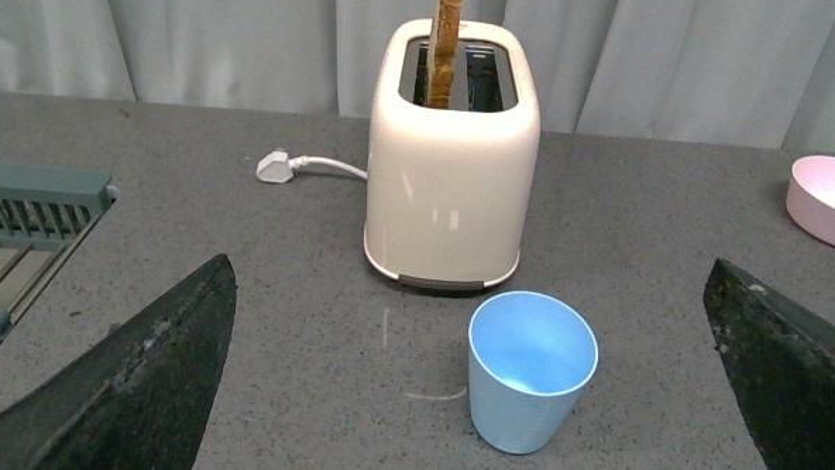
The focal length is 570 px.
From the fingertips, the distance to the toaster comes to 308 mm.
